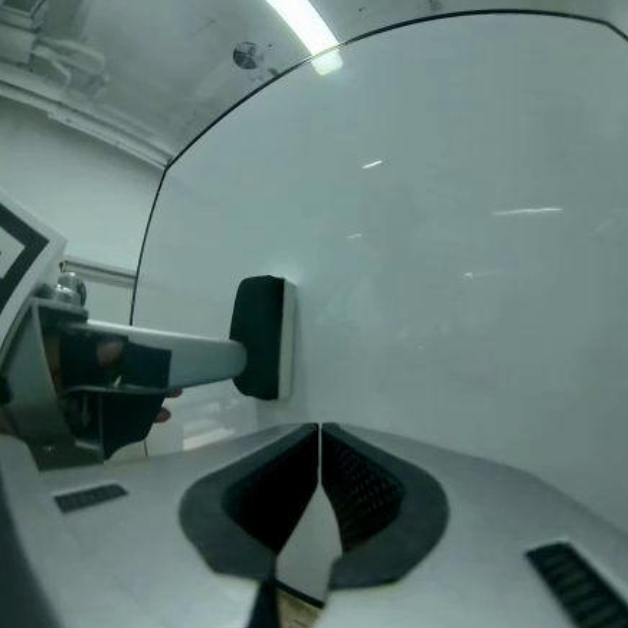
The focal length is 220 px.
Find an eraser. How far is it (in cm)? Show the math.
Pixel: (261, 340)
Opposite edges: (261, 275), (261, 399)
Apparent size = 399 − 275 = 124 px
Actual size ≈ 10.5 cm
Distance = focal length × actual size ÷ apparent size = 220 × 10.5 ÷ 124 = 18.6 cm
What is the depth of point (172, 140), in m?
1.379
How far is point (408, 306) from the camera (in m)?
0.147
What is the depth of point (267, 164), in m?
0.254
